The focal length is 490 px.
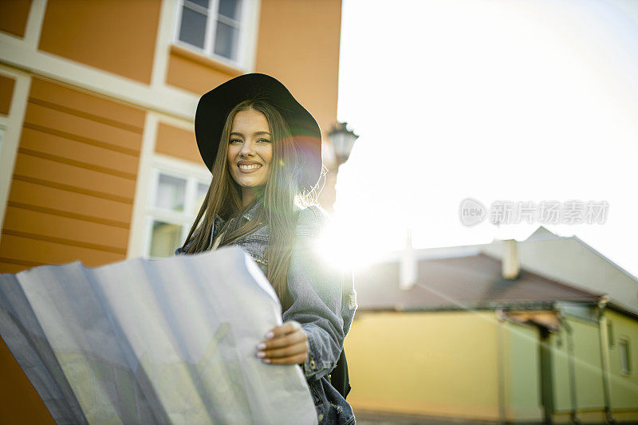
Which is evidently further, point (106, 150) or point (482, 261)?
point (482, 261)

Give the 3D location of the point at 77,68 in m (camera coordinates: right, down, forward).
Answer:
(-2.60, -1.55, 5.31)

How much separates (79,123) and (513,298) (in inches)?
603

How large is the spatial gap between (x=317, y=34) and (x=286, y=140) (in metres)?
6.17

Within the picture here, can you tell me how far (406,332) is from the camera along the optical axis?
60.8ft

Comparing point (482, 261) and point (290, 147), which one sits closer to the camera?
point (290, 147)

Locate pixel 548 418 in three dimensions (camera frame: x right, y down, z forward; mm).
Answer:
(7350, 6596, 15820)

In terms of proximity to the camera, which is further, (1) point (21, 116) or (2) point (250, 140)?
(1) point (21, 116)

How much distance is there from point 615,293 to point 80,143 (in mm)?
19053

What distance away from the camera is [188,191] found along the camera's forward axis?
5906 millimetres

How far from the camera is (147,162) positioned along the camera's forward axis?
5.69 meters

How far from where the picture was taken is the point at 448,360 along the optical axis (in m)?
17.1

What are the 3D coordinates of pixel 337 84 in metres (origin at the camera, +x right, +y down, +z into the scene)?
(0.28, -1.90, 7.34)

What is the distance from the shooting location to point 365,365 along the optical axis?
19.4m

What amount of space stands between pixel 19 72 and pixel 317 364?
5279 mm

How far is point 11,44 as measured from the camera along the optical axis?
194 inches

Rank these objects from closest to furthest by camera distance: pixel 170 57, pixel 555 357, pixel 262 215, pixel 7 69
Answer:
pixel 262 215 → pixel 7 69 → pixel 170 57 → pixel 555 357

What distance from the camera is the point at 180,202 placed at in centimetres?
585

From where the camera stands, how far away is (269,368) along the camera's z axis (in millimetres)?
856

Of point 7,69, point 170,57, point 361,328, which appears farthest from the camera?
point 361,328

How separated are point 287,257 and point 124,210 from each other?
4.64 meters

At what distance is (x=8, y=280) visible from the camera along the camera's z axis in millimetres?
969

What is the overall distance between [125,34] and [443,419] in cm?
1519
